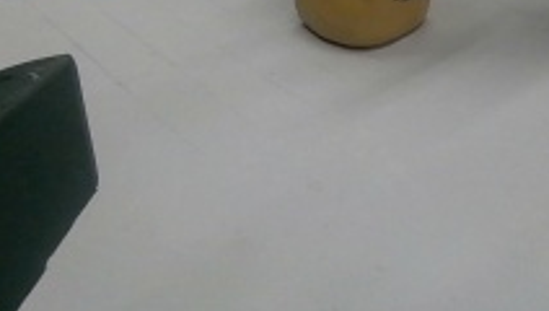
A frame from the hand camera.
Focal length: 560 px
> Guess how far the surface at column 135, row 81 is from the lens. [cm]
29.5 centimetres
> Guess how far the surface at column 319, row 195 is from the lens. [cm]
22.7 centimetres
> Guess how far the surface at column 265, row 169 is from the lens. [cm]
23.9 centimetres
